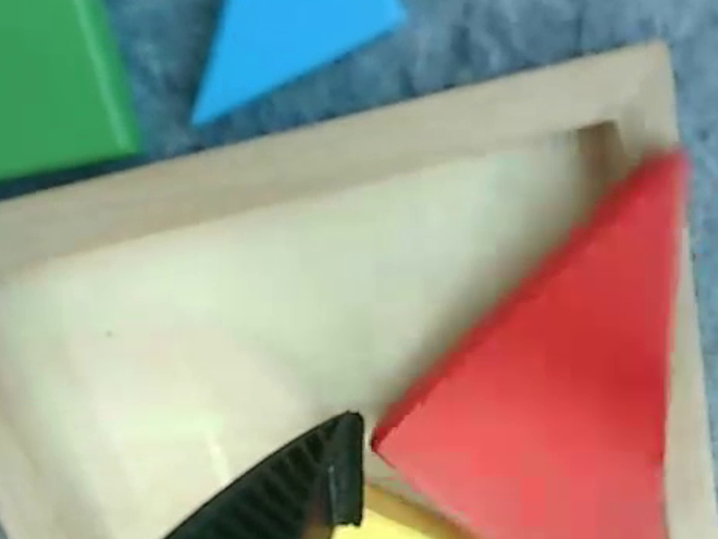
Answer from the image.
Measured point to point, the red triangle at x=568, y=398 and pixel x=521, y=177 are 3.8 cm apart.
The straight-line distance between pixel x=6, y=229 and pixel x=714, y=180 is 11.3 cm.
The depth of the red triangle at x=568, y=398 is 11.4 cm.
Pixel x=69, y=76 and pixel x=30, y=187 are 2.1 cm apart.
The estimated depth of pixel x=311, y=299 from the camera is 11.7 cm.
